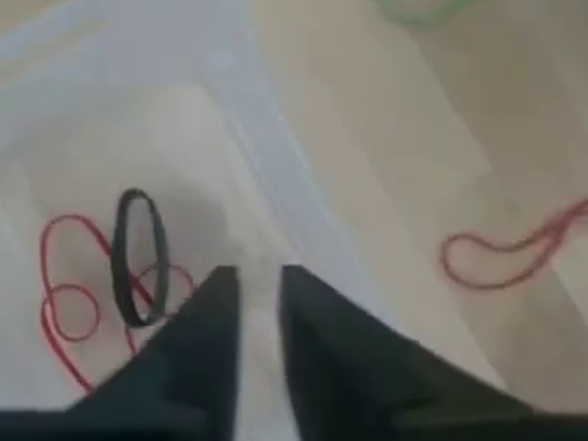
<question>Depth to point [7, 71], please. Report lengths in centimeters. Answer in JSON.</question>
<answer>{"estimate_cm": 24.8}</answer>
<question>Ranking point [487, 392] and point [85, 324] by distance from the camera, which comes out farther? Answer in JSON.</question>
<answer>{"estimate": "point [85, 324]"}</answer>
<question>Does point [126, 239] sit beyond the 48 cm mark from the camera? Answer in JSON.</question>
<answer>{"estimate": false}</answer>
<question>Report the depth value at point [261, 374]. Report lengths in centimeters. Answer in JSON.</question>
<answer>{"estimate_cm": 26.7}</answer>
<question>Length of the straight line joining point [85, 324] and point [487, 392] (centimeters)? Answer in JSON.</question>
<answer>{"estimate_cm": 21.6}</answer>
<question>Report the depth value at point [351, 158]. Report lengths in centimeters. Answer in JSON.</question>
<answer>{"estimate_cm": 27.5}</answer>
